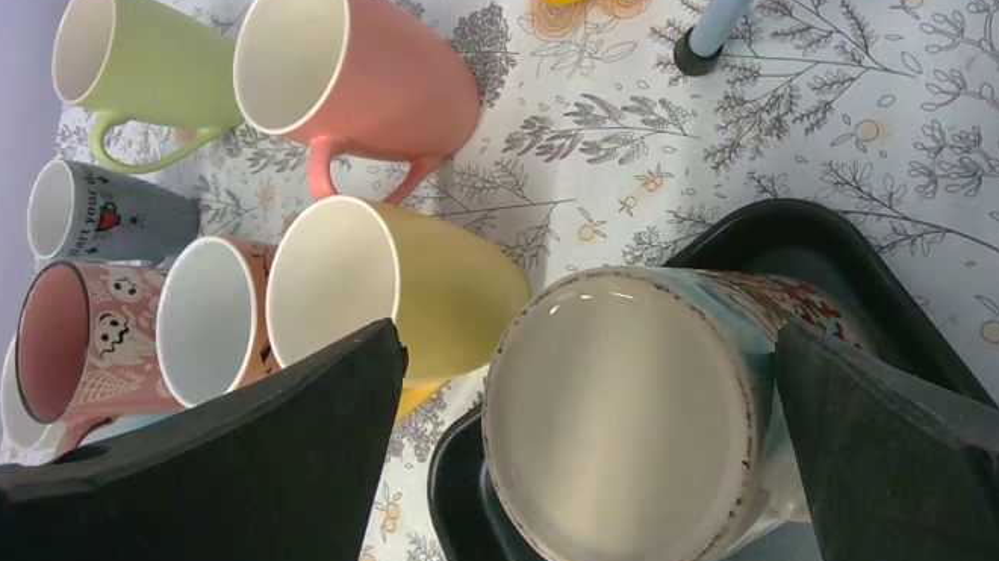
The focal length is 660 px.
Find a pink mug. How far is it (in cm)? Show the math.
Position in the image: (87, 369)
Endpoints: (82, 263), (103, 422)
Size in the image = √((103 - 82)² + (422 - 263)²) = 160 px
True size ≈ 8.6 cm
Depth = focal length × true size / size in the image = 660 × 8.6 / 160 = 35.5 cm
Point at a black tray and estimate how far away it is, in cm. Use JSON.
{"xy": [783, 236], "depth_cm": 26.7}
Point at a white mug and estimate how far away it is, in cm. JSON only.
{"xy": [634, 434], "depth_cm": 14.9}
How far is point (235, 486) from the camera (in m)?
0.080
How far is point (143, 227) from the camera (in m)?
0.456
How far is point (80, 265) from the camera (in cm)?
34.7
